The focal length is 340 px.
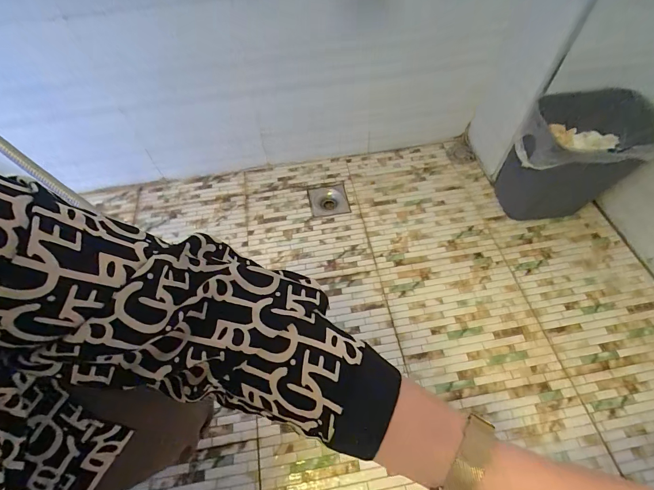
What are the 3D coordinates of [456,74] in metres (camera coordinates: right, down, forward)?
(0.296, -0.389, 0.767)

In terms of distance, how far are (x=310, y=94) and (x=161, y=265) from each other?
0.671m

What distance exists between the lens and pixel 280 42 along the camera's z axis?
0.569 metres

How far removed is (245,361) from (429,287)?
0.609 m

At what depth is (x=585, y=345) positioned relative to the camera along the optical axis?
0.683 meters

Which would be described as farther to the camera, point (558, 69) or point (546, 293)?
point (546, 293)

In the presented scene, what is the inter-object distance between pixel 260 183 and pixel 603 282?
881 mm

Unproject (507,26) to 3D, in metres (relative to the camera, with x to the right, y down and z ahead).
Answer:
(0.381, -0.461, 0.711)

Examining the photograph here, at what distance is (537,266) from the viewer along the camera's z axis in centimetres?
78.3

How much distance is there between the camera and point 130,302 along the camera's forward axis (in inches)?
8.40

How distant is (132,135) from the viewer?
0.896 metres

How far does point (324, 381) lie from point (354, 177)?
0.800 meters

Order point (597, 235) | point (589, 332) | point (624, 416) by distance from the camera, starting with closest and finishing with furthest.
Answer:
point (624, 416) < point (589, 332) < point (597, 235)

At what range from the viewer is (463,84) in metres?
0.842

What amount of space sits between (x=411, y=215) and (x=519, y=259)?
0.894 ft

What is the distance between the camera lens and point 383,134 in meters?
0.953

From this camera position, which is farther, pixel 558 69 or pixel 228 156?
pixel 228 156

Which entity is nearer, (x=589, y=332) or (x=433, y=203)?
(x=589, y=332)

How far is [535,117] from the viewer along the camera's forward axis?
2.423 ft

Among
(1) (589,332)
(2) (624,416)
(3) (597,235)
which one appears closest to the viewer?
(2) (624,416)

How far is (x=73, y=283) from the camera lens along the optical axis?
189 millimetres

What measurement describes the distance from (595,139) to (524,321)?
0.436m

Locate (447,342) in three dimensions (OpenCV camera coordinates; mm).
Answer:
(250, 202, 697)
